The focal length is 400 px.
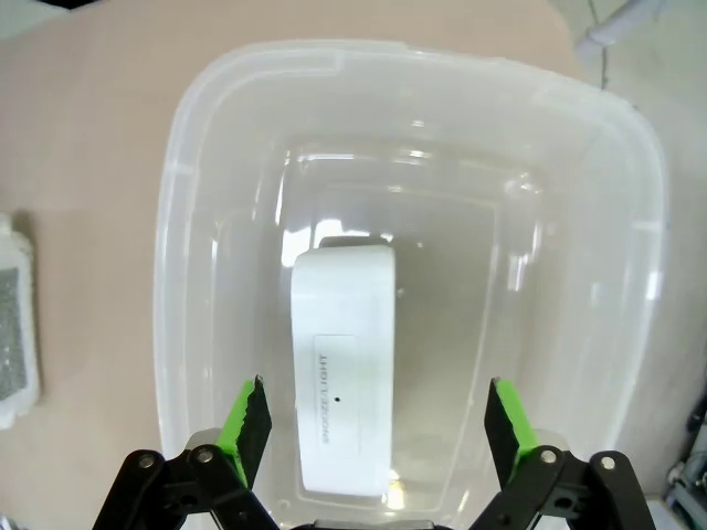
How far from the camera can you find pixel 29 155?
25.0 cm

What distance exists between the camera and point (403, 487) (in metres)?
0.272

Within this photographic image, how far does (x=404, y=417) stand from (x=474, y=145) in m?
0.183

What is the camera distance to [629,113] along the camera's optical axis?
12.9cm

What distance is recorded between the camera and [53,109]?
243mm

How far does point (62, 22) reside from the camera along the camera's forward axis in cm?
22.9

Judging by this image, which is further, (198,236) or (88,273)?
(88,273)

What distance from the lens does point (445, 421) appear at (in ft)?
0.859

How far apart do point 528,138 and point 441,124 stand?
47 mm

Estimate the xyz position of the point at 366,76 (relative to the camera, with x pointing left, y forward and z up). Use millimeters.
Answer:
(-4, 144, 77)

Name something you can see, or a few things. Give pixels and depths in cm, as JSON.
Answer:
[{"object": "tub", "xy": [193, 178], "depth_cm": 15.0}, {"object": "bare clock", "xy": [344, 366], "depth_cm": 18.3}]

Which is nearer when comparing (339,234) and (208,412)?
(208,412)

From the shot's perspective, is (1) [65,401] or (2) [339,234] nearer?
(2) [339,234]

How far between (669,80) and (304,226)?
135.7 centimetres

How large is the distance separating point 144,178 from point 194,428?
0.173 metres

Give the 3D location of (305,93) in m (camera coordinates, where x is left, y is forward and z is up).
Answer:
(0.022, 0.163, 0.079)

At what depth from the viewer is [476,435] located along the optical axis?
263 mm

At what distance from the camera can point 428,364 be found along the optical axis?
256 mm
